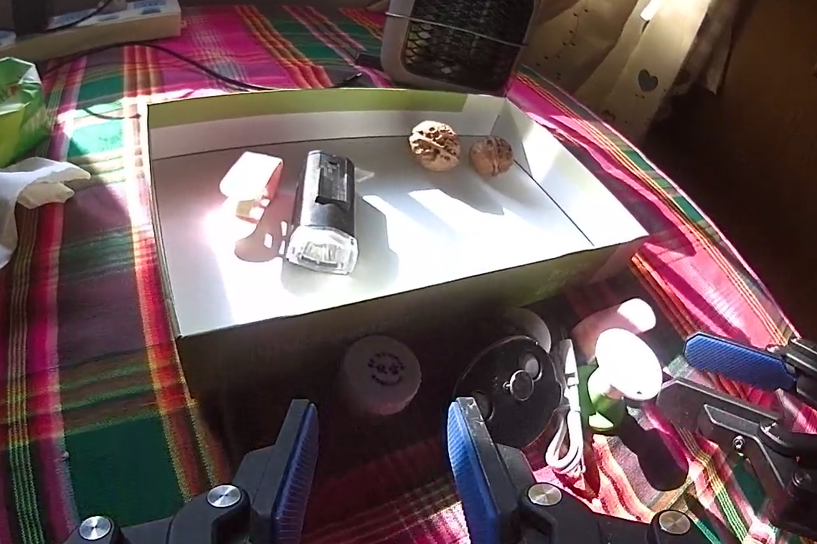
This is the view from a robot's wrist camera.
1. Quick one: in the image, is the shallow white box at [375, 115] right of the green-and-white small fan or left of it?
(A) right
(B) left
(B)
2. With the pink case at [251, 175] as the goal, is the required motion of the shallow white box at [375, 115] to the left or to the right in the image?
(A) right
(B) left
(B)
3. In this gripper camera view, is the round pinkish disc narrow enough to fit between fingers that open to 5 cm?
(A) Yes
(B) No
(A)
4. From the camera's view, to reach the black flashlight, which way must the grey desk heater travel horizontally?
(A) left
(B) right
(A)
